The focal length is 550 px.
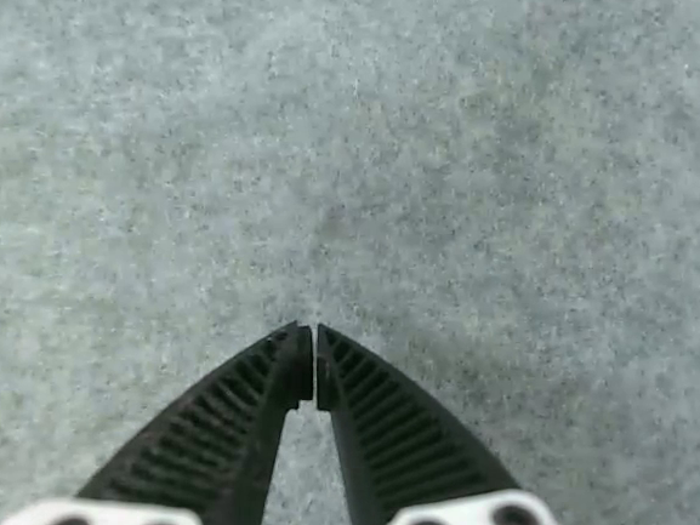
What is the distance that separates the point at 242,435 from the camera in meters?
0.094

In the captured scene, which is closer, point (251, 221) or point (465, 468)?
point (465, 468)

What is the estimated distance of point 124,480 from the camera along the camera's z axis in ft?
0.271

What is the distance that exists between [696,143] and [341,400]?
0.410 ft

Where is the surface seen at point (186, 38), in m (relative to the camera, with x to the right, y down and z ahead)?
(-0.045, -0.062, 0.152)

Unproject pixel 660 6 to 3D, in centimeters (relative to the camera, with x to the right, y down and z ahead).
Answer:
(8.7, -7.2, 15.7)

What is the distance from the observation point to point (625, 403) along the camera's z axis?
0.151 m

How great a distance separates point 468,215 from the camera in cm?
15.3

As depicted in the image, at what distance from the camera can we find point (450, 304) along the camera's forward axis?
151 mm

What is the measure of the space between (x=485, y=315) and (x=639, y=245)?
1.84 inches

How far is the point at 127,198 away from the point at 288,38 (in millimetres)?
62

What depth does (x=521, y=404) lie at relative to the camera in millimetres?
150

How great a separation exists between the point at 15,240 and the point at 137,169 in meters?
0.038

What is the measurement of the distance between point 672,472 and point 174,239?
15.0 centimetres

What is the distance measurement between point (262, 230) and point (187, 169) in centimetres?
2.7

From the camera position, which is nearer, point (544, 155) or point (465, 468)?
point (465, 468)

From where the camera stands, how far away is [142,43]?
15.2cm

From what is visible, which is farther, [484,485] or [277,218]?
[277,218]

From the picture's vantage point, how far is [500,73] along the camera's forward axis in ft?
0.507

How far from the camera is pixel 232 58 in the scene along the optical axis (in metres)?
0.153

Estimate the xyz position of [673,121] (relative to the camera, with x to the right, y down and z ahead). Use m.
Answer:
(0.090, -0.039, 0.155)
